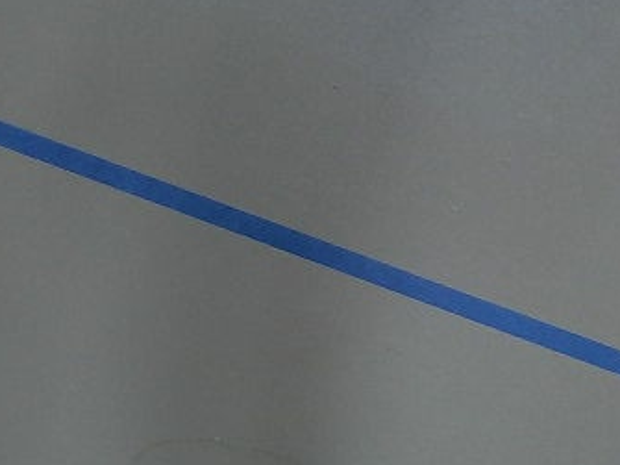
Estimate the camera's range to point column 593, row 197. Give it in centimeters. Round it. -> I'd estimate 36 centimeters.
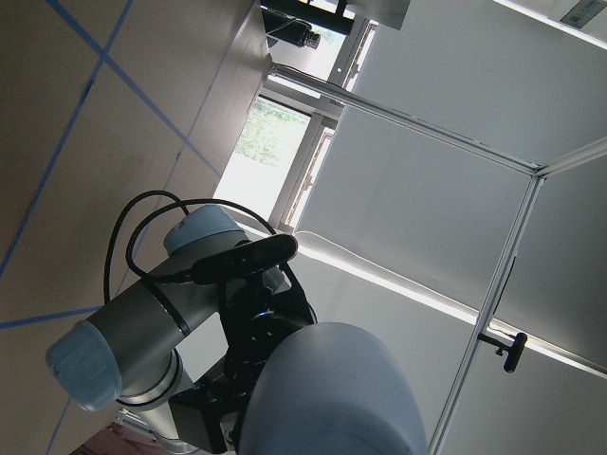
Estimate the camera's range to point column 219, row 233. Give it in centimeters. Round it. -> I'd estimate 46 centimeters.
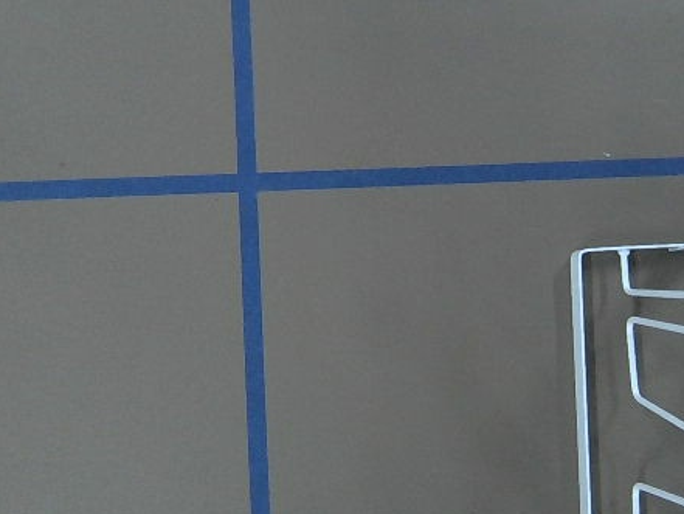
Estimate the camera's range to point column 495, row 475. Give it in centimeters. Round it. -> I'd estimate 39 centimeters.
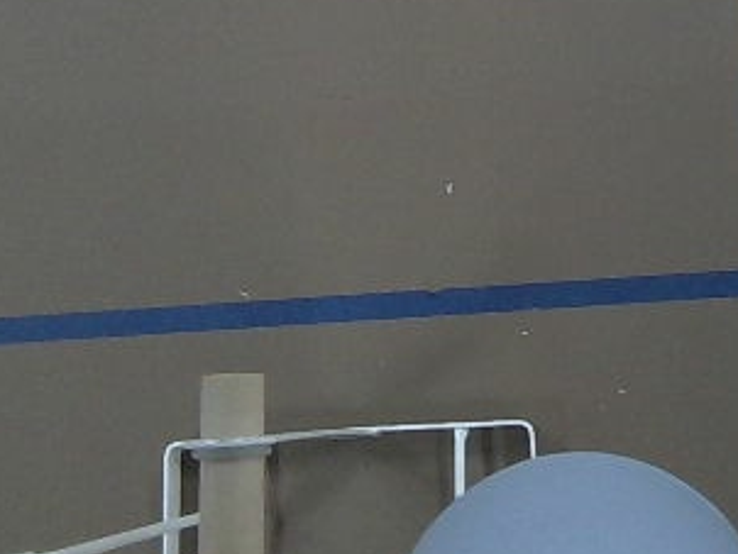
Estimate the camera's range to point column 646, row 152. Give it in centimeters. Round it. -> I'd estimate 43 centimeters.
